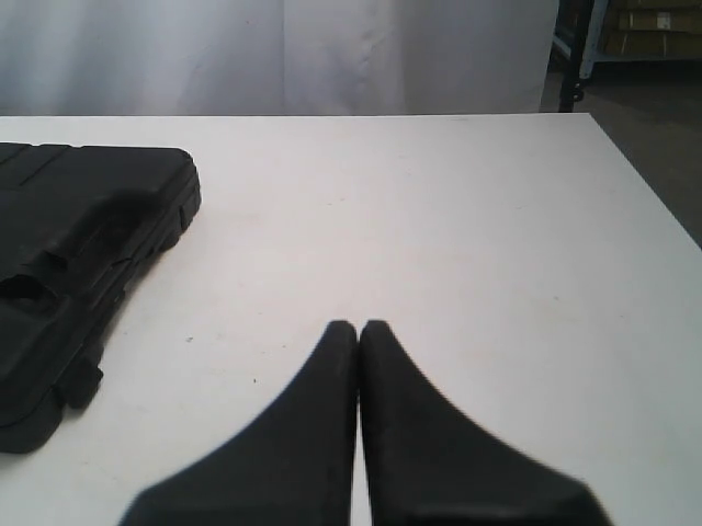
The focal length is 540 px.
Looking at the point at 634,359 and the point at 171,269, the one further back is the point at 171,269.
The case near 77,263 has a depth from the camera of 14.7 inches.
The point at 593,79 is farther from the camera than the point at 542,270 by 88.4 inches.
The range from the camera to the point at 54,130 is 25.2 inches.
